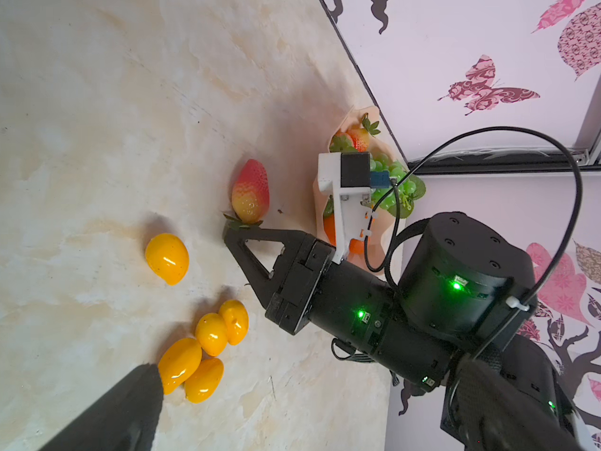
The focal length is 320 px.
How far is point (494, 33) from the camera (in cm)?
53.5
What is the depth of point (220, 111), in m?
0.29
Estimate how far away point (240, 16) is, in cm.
31.3
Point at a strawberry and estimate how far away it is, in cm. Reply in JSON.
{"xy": [251, 186], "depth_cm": 29.8}
